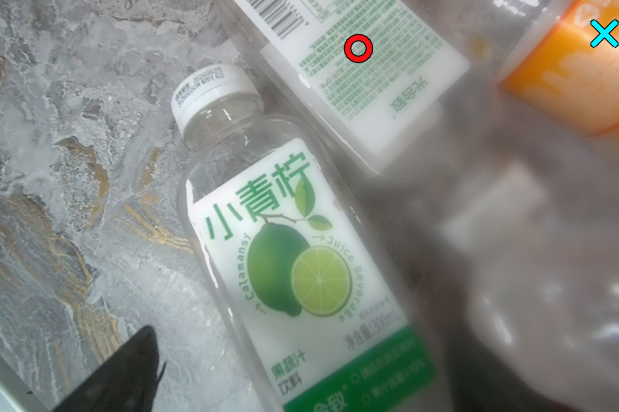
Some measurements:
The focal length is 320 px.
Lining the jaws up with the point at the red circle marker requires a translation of 3 cm to the right and 7 cm up.
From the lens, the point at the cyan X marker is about 10 cm away.
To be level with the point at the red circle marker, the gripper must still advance 7 cm.
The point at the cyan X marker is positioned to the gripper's right.
